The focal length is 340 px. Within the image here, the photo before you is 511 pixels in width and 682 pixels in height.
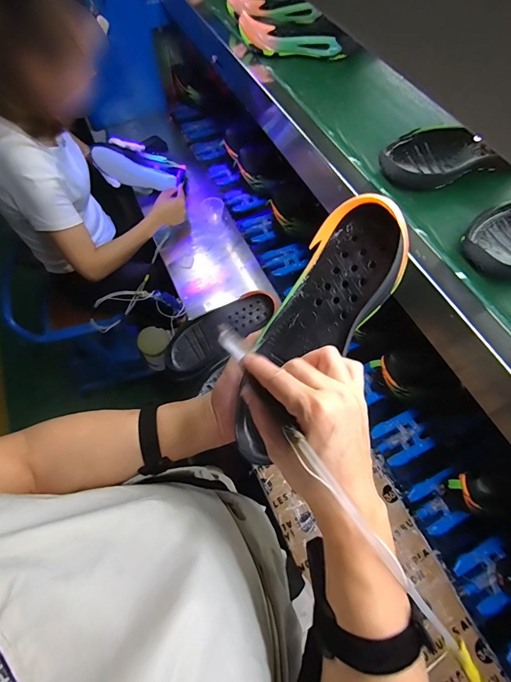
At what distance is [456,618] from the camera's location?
2.016 ft

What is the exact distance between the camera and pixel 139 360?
57.38 inches

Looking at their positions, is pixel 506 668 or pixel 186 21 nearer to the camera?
pixel 506 668

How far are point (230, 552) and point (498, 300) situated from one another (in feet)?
1.439

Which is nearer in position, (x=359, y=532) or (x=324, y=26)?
(x=359, y=532)

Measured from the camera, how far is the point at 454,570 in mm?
686

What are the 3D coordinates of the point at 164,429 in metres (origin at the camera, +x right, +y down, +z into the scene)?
(-0.105, 0.102, 0.398)

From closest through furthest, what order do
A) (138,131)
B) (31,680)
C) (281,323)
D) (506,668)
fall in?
1. (31,680)
2. (281,323)
3. (506,668)
4. (138,131)

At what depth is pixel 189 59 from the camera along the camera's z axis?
121.8cm

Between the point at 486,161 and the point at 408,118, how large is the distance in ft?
0.622

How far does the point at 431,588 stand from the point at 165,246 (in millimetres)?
1021

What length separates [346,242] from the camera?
35.7 centimetres

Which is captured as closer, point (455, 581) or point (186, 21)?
point (455, 581)

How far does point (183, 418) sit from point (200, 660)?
0.743 feet

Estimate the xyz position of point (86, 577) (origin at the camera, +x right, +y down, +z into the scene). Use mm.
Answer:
(-107, 149, 217)

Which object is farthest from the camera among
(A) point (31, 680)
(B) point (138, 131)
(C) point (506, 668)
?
(B) point (138, 131)

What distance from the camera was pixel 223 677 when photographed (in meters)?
0.216

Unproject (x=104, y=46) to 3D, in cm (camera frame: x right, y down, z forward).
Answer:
(-39.3, -76.8, 90.1)

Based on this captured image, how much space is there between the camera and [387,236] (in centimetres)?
34.2

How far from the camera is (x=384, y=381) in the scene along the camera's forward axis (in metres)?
0.778

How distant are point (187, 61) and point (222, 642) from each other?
1.565m

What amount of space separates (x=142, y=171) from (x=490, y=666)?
1363 millimetres

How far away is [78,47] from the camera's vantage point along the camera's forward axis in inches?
29.64
